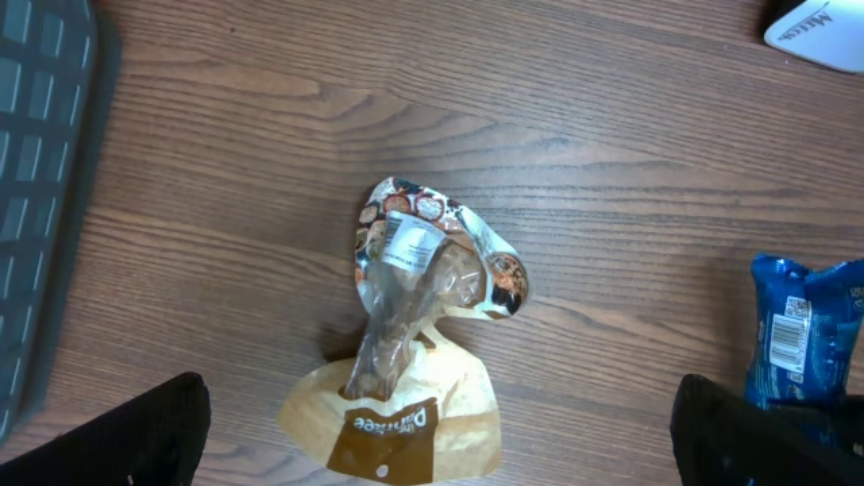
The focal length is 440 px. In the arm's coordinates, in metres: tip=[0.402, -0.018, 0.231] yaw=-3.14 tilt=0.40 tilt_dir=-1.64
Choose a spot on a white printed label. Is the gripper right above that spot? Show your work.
White printed label: at (412, 240)
Going straight down, the gripper lands at: (423, 279)
Gap right in the picture ~ -0.008 m
Gap up in the picture ~ 0.024 m
Picture right, in the arm's axes = (cos(yaw), sin(yaw)) = (cos(-3.14), sin(-3.14)) = (-1.000, -0.002)
Picture up, in the arm's axes = (-sin(yaw), cos(yaw)) = (0.002, -1.000)
Move = gap right * picture right + gap up * picture up = -0.008 * (-1.000, -0.002) + 0.024 * (0.002, -1.000) = (0.008, -0.024) m
Target = tip + move = (0.402, -0.018) + (0.008, -0.024) = (0.410, -0.042) m
Distance to move = sqrt(0.008**2 + (-0.024)**2) = 0.025 m
Lined up (within 0.02 m)? 0.025 >= 0.02, so no
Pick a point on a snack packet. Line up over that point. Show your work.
Snack packet: at (812, 301)
Going straight down, the gripper lands at: (423, 279)
Gap right in the picture ~ 0.229 m
Gap up in the picture ~ -0.006 m
Picture right, in the arm's axes = (cos(yaw), sin(yaw)) = (cos(-3.14), sin(-3.14)) = (-1.000, -0.002)
Picture up, in the arm's axes = (-sin(yaw), cos(yaw)) = (0.002, -1.000)
Move = gap right * picture right + gap up * picture up = 0.229 * (-1.000, -0.002) + (-0.006) * (0.002, -1.000) = (-0.229, 0.006) m
Target = tip + move = (0.402, -0.018) + (-0.229, 0.006) = (0.173, -0.012) m
Distance to move = sqrt((-0.229)**2 + 0.006**2) = 0.229 m
Lined up to begin with (within 0.02 m)? 0.229 >= 0.02, so no
